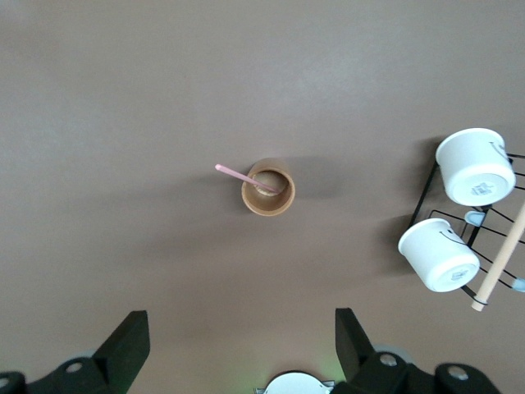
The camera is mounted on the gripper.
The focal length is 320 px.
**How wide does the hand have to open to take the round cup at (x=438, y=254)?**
115 mm.

